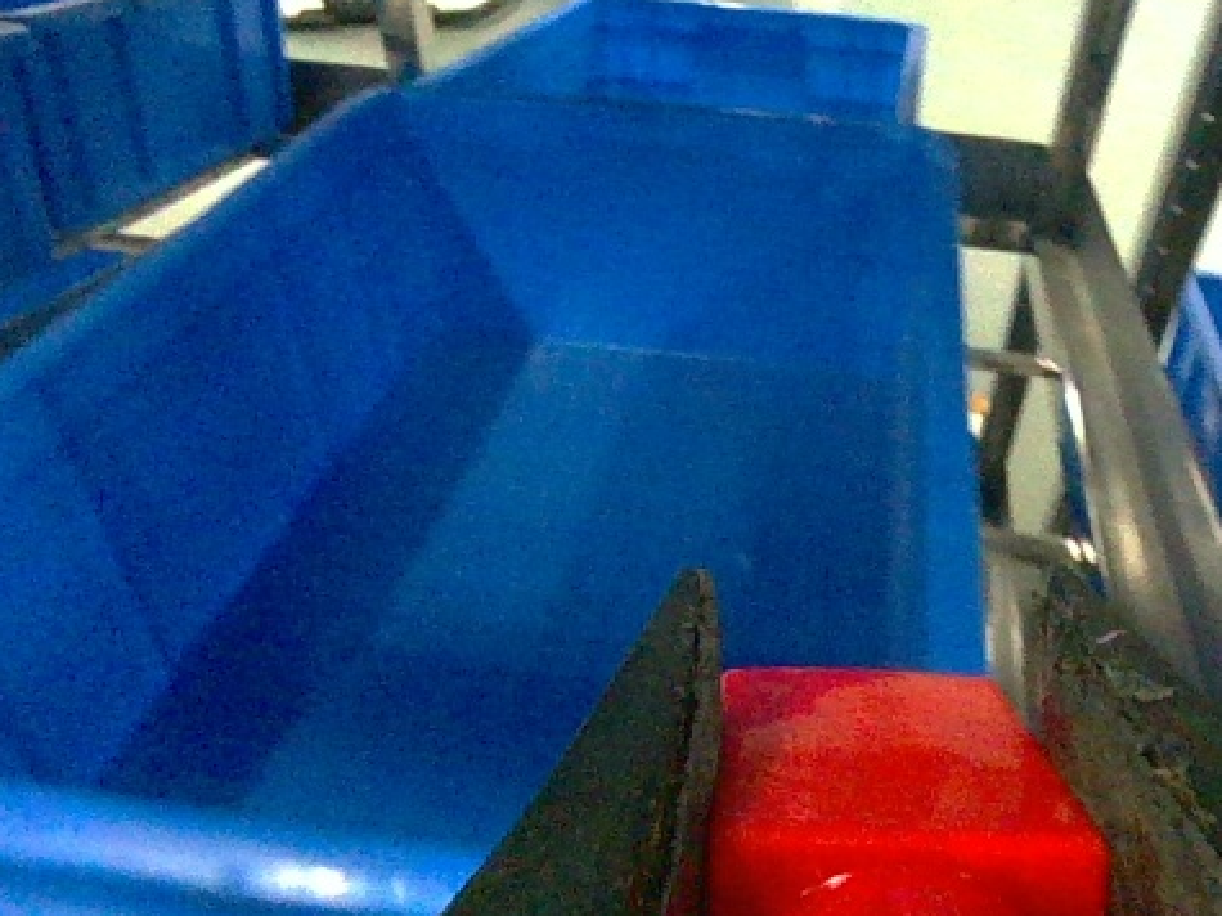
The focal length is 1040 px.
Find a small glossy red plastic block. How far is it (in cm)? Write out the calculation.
Pixel: (893, 814)
Endpoints: (716, 809), (1081, 809)
Size in the image = 1081 - 716 = 365 px
Physical size ≈ 2.8 cm
Distance from the camera = focal length × physical size / size in the image = 1040 × 2.8 / 365 = 8.0 cm
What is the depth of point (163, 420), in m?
0.40
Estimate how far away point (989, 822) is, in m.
0.08
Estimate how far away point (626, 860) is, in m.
0.06
